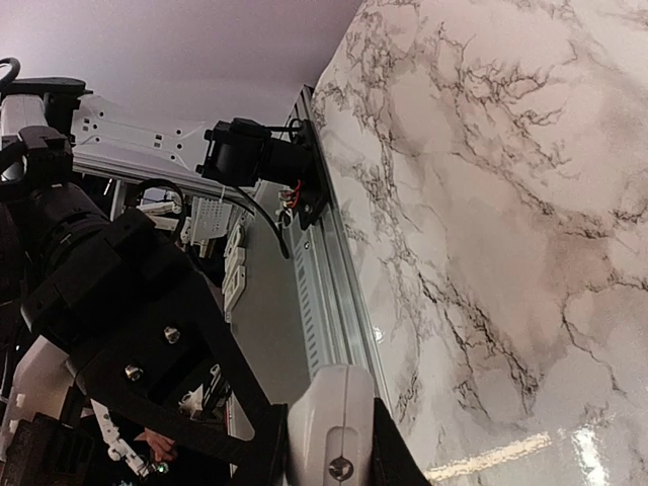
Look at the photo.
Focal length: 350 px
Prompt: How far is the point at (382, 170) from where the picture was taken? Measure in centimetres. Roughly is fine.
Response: 32 cm

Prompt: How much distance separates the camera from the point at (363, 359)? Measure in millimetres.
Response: 293 mm

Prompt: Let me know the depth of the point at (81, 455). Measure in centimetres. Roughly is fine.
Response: 11 cm

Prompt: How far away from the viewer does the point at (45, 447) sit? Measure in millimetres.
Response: 97 mm

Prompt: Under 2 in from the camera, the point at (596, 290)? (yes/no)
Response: No

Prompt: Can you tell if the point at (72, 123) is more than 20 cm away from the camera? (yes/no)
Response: Yes

